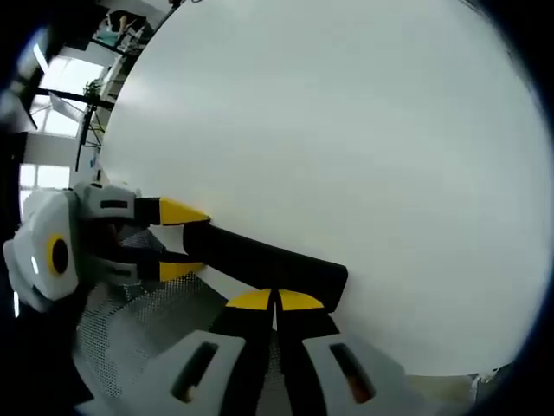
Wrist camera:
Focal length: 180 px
**Work out whether pixel (386, 97) or pixel (185, 154) is the more distant one.**
Pixel (185, 154)

**Please estimate how far the remote near (260, 260) lies from pixel (416, 149).**
6.1 inches

**How far apart are pixel (331, 118) and pixel (364, 291) in real space, point to point?**
5.6 inches

